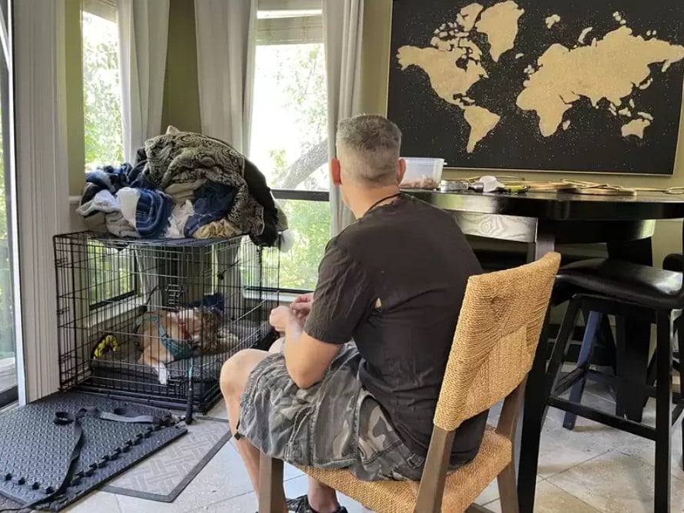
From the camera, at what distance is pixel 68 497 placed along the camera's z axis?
1682mm

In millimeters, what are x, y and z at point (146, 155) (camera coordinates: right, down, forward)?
(-913, -473, 2542)

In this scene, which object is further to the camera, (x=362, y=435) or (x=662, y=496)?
(x=662, y=496)

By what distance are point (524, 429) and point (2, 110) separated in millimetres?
2290

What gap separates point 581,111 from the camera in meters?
2.71

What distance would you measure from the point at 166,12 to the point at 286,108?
2.74 feet

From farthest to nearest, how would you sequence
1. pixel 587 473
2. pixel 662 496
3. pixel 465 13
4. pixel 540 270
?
pixel 465 13 → pixel 587 473 → pixel 662 496 → pixel 540 270

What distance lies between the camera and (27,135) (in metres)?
2.22

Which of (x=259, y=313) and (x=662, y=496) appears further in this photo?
(x=259, y=313)

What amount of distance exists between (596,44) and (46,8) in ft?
8.17

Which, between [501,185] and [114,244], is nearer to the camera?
[501,185]

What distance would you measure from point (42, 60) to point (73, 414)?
145cm

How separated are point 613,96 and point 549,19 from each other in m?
0.49

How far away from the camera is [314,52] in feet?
10.3

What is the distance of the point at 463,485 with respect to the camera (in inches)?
43.9

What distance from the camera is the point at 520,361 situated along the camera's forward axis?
3.69 feet

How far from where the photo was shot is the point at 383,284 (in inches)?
41.8

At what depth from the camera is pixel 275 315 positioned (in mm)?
1378

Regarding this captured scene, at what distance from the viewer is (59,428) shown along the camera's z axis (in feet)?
6.88

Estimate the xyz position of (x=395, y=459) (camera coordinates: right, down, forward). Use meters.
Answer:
(0.11, 0.41, 1.09)

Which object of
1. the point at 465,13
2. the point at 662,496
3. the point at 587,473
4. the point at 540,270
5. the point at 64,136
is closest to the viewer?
the point at 540,270

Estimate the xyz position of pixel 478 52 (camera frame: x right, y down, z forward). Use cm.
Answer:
(71, -106, 283)

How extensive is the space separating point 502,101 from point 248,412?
222 centimetres
